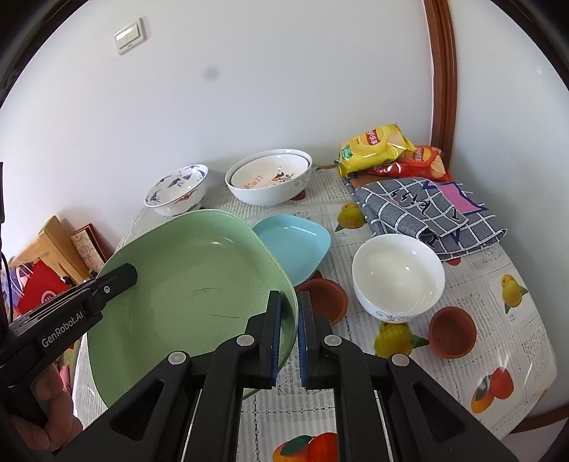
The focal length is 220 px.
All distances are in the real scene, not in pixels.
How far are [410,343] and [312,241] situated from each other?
224 millimetres

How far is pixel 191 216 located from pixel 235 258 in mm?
53

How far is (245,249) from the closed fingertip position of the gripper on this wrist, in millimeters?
54

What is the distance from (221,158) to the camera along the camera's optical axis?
55.6 centimetres

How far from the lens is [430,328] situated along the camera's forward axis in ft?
0.685

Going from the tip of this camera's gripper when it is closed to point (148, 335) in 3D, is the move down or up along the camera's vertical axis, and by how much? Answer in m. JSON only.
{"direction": "down", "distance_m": 0.037}

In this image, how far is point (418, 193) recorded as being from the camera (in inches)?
14.15

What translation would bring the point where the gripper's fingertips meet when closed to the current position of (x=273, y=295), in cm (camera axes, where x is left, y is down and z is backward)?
(0.9, -0.9, 1.7)

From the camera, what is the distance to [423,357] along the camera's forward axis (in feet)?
0.683

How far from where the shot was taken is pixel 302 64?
1.324 ft

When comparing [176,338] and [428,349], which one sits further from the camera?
[428,349]

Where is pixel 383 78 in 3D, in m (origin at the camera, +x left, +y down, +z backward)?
(-0.253, -0.439, -0.425)

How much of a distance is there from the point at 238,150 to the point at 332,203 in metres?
0.301

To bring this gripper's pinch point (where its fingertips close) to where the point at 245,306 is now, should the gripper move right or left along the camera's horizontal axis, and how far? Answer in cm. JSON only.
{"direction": "left", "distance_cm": 3.0}

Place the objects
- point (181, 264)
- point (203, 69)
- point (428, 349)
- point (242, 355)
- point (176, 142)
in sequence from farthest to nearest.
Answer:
point (176, 142) → point (203, 69) → point (428, 349) → point (181, 264) → point (242, 355)

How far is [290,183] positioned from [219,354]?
37.0 centimetres

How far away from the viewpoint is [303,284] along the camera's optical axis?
0.288 meters

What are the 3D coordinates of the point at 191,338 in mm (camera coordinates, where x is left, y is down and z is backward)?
(70, 68, -134)

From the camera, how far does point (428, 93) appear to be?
43.7cm

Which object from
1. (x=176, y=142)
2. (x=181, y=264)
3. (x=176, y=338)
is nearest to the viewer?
(x=176, y=338)

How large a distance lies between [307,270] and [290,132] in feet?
1.284

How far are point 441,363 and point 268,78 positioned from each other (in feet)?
2.119

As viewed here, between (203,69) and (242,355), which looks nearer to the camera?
(242,355)

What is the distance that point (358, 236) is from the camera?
36.9 cm

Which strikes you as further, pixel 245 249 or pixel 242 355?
pixel 245 249

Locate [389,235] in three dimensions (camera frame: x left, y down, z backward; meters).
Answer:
(-0.139, -0.009, -0.281)

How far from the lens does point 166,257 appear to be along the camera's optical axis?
167 millimetres
